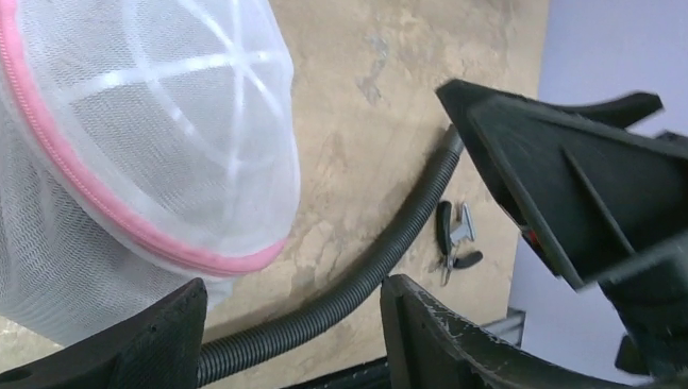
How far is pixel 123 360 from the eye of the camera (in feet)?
0.272

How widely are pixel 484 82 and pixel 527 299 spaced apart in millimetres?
334

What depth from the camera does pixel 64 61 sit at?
0.432 ft

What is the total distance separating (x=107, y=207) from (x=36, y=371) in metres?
0.071

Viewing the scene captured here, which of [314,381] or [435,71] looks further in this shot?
[435,71]

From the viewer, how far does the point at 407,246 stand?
1.352 ft

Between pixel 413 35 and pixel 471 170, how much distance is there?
18.0cm

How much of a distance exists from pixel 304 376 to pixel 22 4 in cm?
32.1

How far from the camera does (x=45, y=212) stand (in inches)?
5.82

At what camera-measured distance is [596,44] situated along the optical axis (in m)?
0.622

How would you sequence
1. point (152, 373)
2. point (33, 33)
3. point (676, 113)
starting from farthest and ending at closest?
point (676, 113), point (33, 33), point (152, 373)

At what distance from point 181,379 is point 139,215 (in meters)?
0.057

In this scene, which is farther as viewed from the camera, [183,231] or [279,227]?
[279,227]

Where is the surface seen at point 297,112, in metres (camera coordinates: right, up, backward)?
(-0.034, 0.059, -0.330)

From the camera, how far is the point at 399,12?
40.7 centimetres

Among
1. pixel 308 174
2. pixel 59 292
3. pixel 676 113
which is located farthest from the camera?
pixel 676 113

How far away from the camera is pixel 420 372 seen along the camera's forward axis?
110 millimetres

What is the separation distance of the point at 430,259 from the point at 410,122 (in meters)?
0.147

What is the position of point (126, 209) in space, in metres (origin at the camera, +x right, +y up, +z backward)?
(-0.069, -0.005, -0.142)

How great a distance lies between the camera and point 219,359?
280mm

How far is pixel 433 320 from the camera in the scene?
105mm

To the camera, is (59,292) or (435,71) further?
(435,71)

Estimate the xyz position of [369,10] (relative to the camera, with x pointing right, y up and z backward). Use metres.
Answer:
(0.021, 0.151, -0.379)
